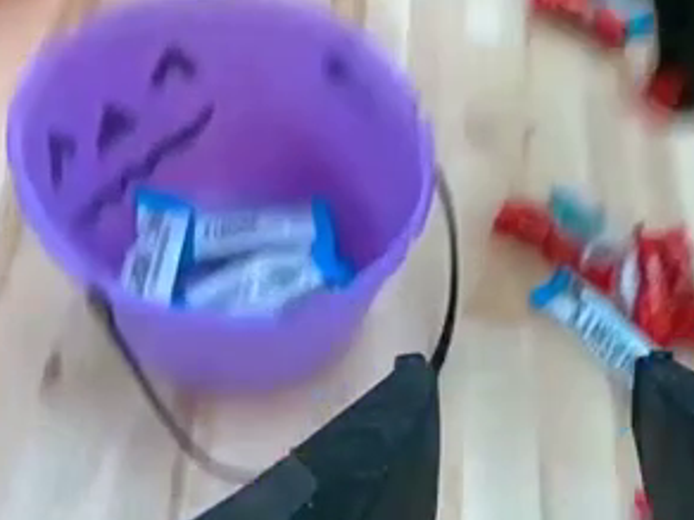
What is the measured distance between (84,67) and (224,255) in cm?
12.2

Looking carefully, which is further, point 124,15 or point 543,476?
point 543,476

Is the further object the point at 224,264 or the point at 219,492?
the point at 224,264

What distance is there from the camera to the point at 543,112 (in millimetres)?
547

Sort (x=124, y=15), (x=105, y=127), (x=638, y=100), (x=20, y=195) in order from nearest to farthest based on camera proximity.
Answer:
(x=20, y=195) → (x=124, y=15) → (x=105, y=127) → (x=638, y=100)

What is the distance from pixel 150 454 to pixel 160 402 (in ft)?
0.089

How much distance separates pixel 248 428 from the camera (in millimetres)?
412

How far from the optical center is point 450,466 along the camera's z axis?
41.3 centimetres

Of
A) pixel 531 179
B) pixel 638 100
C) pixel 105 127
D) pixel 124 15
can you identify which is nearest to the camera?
pixel 124 15

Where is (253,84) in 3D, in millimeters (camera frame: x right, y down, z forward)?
(-48, -94, 422)

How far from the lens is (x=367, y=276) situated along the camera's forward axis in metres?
0.312

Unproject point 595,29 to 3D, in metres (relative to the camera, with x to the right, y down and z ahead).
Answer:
(0.197, -0.183, 0.587)

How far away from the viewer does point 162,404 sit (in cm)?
41.6

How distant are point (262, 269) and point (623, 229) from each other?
246 mm

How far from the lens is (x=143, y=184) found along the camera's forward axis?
0.449 m

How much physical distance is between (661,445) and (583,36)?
0.562 m

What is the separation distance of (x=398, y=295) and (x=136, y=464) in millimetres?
166

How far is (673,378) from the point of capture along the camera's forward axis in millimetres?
91

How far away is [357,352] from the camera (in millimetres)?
438

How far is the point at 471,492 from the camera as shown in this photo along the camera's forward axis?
1.333 ft

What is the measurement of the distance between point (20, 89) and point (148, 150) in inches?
4.14

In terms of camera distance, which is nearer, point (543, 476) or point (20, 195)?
point (20, 195)

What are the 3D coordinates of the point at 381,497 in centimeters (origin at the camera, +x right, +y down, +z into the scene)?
(0.3, 2.1, 6.8)
